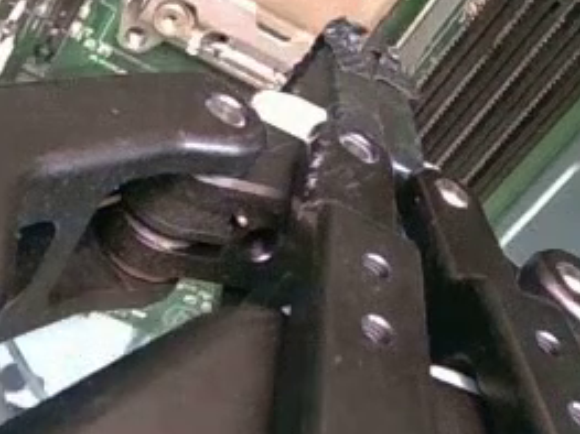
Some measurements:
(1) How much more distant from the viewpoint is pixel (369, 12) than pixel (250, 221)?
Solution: 10.1 centimeters
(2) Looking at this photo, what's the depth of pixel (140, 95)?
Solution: 10.3 centimeters
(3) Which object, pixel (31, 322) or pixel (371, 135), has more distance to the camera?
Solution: pixel (371, 135)
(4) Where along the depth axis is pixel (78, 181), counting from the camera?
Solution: 9.0 centimeters
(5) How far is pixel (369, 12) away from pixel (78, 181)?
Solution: 13.8 centimeters
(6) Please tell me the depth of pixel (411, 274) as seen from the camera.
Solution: 9.5 centimeters
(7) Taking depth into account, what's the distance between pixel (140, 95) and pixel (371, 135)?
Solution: 3.9 centimeters
